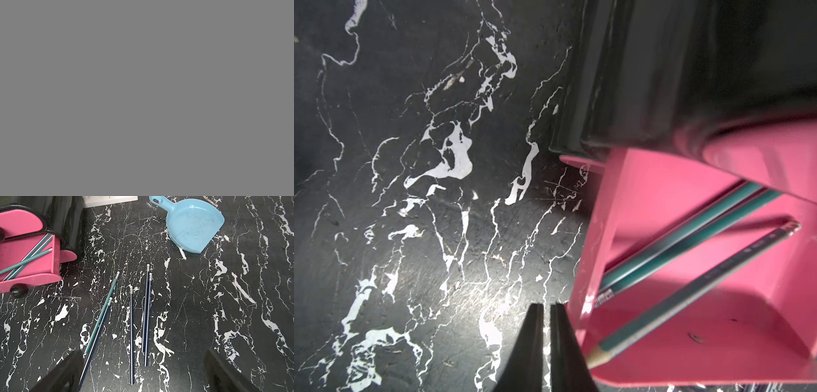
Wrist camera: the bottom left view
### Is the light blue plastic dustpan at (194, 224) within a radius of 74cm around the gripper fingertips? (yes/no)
Yes

